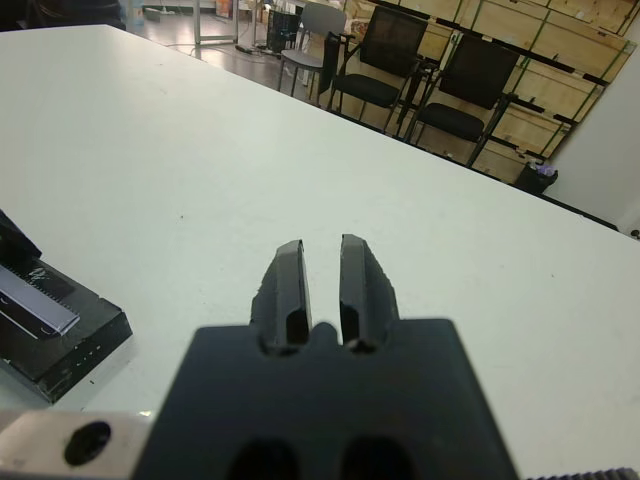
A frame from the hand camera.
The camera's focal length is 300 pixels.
I want to know how far point (519, 336) is from the camera.
(1) 17 centimetres (2) 45 centimetres (3) 10 centimetres (4) 27 centimetres
4
ok so point (507, 205) and point (92, 213), which one is further away from the camera in this shot
(1) point (507, 205) (2) point (92, 213)
1
Is it more than 80 centimetres from the camera to point (354, 182)?
(1) No (2) Yes
1
nearer the camera? point (32, 365) or point (624, 51)
(1) point (624, 51) (2) point (32, 365)
2
Is point (244, 237) in excess of 10 centimetres from the lens?
(1) Yes (2) No
1
